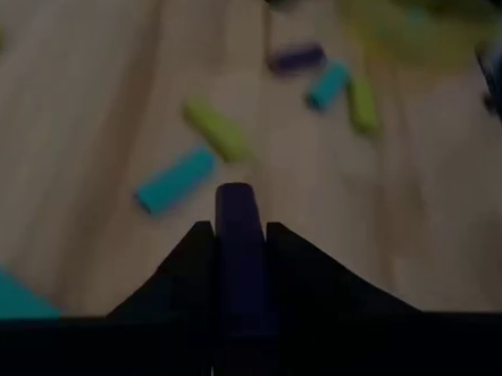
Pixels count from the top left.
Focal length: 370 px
Q1. If every pixel's y is replaced by the image height minus y, which side of the purple block near (304, 57) does the yellow-green block near (219, 130) land on, right or left?
A1. left

Q2. If a pointer moved straight across the picture from right to left, would it pass the purple block near (304, 57) before the cyan block near (176, 182)?
A2. yes

